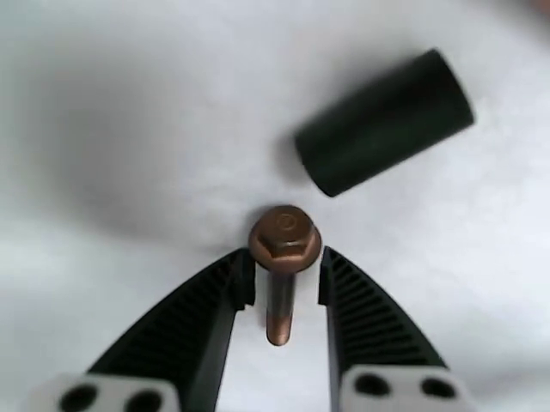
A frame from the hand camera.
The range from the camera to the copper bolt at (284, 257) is 12 centimetres.
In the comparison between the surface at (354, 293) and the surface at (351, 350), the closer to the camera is the surface at (351, 350).
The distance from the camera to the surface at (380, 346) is 9 centimetres.
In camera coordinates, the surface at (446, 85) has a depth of 9 centimetres.
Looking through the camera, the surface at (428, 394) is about 7 centimetres away.
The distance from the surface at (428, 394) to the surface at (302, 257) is 5 centimetres.
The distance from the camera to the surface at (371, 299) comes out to 10 centimetres.
